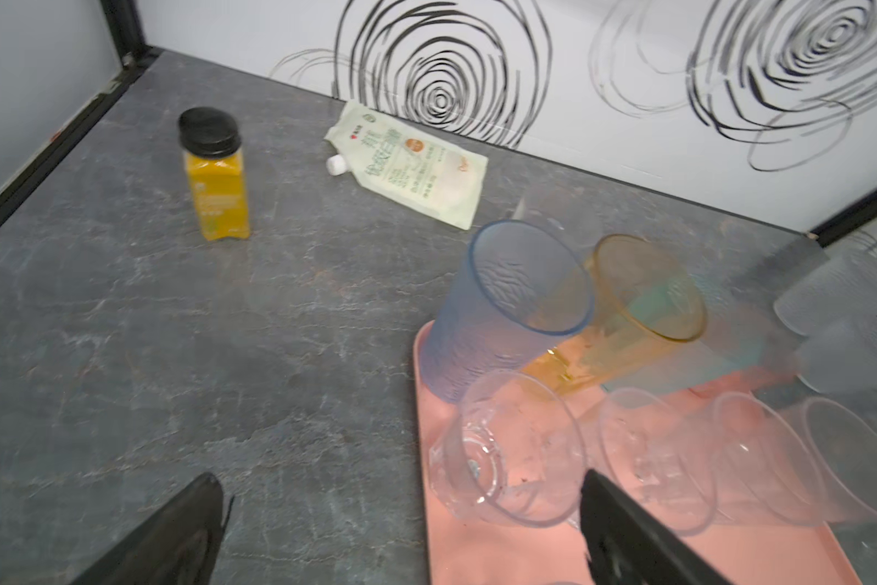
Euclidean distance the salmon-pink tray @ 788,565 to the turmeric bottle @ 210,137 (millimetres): 580
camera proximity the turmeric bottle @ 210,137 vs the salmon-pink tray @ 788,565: turmeric bottle
